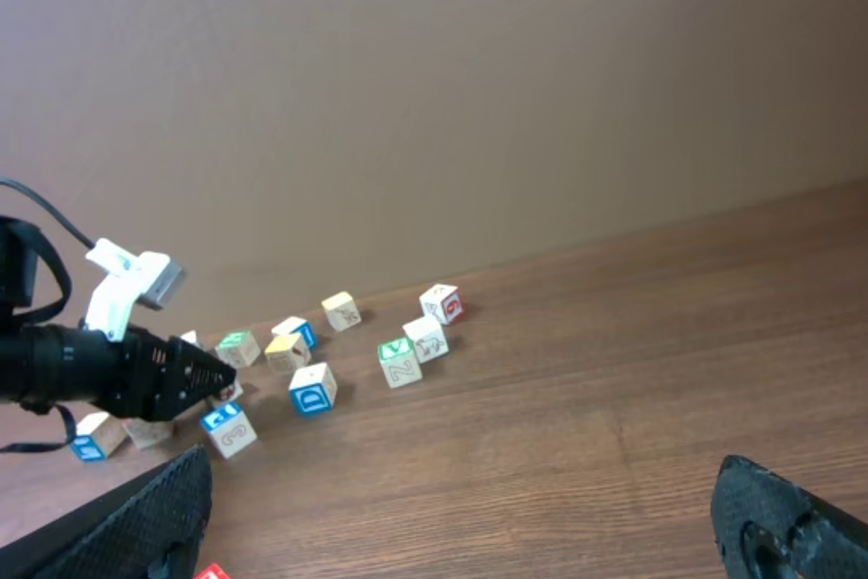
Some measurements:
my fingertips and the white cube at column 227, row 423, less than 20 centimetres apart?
no
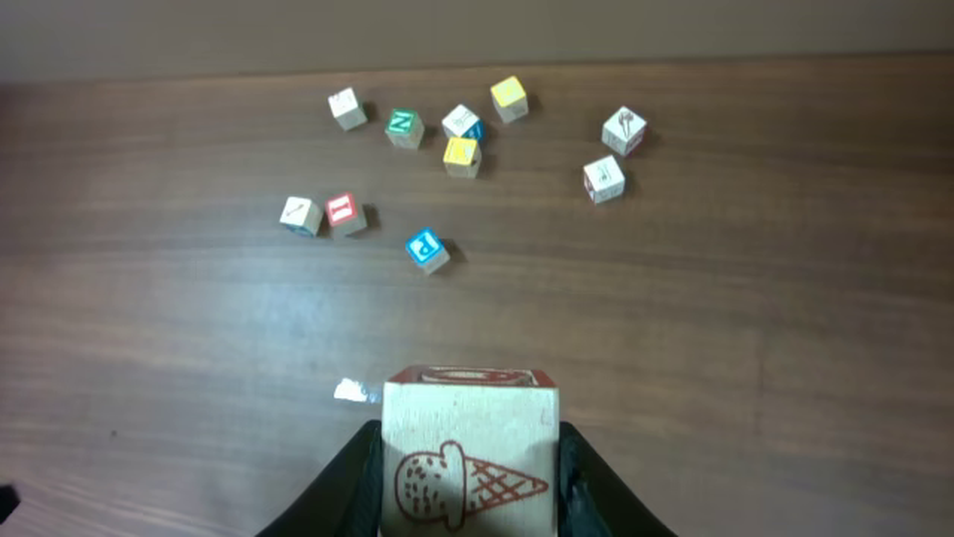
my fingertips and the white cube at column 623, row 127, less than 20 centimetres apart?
no
